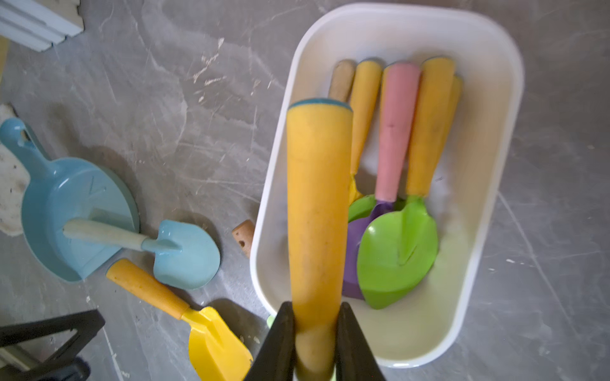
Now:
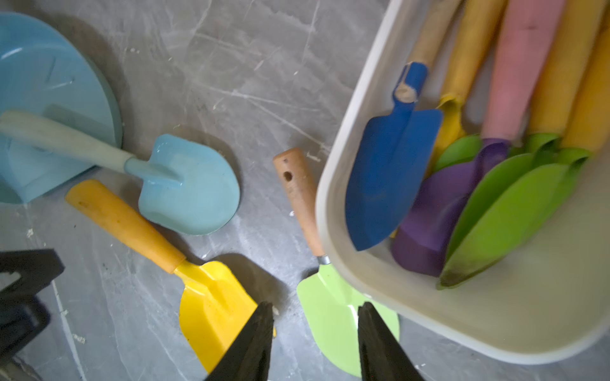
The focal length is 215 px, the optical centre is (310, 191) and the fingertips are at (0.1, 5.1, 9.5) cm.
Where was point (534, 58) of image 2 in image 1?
[397, 145]
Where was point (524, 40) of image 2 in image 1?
[388, 133]
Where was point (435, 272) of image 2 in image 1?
[361, 299]
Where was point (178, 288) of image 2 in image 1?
[186, 329]
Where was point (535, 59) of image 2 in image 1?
[398, 146]
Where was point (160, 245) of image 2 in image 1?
[170, 300]
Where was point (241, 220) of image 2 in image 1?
[224, 272]
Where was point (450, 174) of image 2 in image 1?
[352, 227]
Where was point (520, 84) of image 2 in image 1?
[391, 162]
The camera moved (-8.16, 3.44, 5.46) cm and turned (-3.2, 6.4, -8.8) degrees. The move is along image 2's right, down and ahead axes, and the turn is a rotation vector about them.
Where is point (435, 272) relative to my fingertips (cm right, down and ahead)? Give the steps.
Match in image 1: (361, 299)
Lens distortion: small
Without the rotation = (361, 299) rotated by (3.2, -6.4, 8.8) degrees = (320, 287)
Disparity in x = 320 - 435 = -115 px
Pixels from centre = 320 - 310 = 10 px
Depth = (focal length × move right - pixels from centre × move ahead) / disparity = (215 × (-8.16) - 10 × 5.46) / (-115) = (-1754.4 - 54.6) / (-115) = -1809 / (-115) = 15.7 cm
Right of the camera ≈ 9.0 cm
Down from the camera ≈ 5.5 cm
Offset = (right, down, depth) - fingertips = (9.0, 5.5, 15.7) - (0.1, 5.1, 9.5) = (8.9, 0.4, 6.2) cm
Is that point where the fingertips would close? no
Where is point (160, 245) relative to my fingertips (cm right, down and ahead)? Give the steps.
Match in image 1: (170, 300)
Lens distortion: small
Without the rotation = (170, 300) rotated by (3.2, -6.4, 8.8) degrees = (121, 268)
Disparity in x = 121 - 160 = -39 px
Pixels from centre = 121 - 310 = -189 px
Depth = (focal length × move right - pixels from centre × move ahead) / disparity = (215 × (-8.16) - (-189) × 5.46) / (-39) = (-1754.4 - (-1031.94)) / (-39) = -722.46 / (-39) = 18.5 cm
Right of the camera ≈ -13.0 cm
Down from the camera ≈ 4.4 cm
Offset = (right, down, depth) - fingertips = (-13.0, 4.4, 18.5) - (0.1, 5.1, 9.5) = (-13.1, -0.7, 9.0) cm
Is that point where the fingertips would close? no
